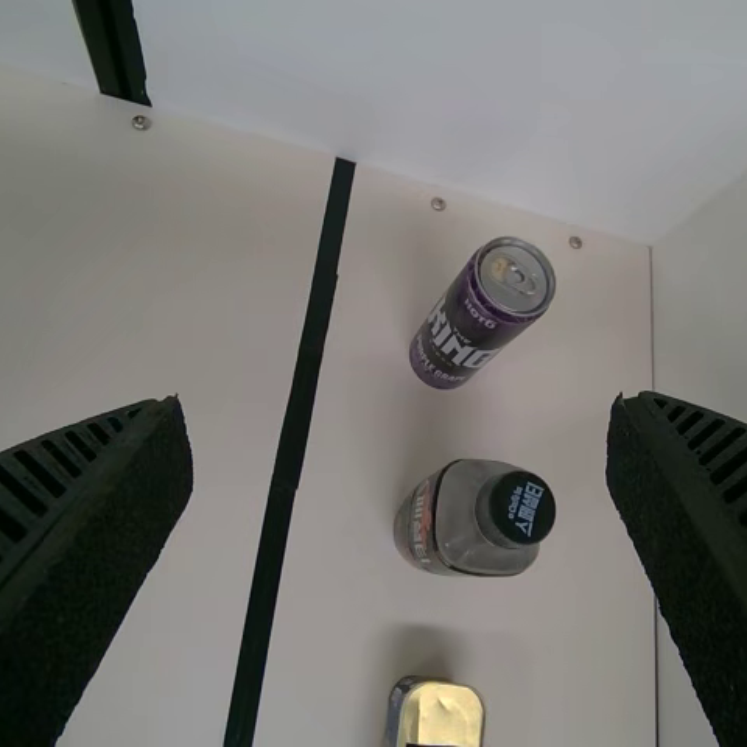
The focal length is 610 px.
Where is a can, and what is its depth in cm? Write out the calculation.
Location: (501, 291)
Endpoints: (453, 283), (506, 344)
Span in the image = √((506 − 453)² + (344 − 283)²) = 81 px
Physical span ≈ 5.3 cm
Depth = focal length × physical span / span in the image = 610 × 5.3 / 81 = 39.9 cm
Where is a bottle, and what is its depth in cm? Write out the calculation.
Location: (478, 517)
Endpoints: (474, 459), (474, 575)
Span in the image = 575 − 459 = 116 px
Physical span ≈ 6.5 cm
Depth = focal length × physical span / span in the image = 610 × 6.5 / 116 = 34.2 cm
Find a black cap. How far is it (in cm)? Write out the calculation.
Location: (523, 506)
Endpoints: (522, 470), (522, 543)
Span in the image = 543 − 470 = 73 px
Physical span ≈ 3.7 cm
Depth = focal length × physical span / span in the image = 610 × 3.7 / 73 = 30.9 cm
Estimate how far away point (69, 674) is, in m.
0.070
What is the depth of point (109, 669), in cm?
37.6
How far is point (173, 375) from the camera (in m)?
0.443
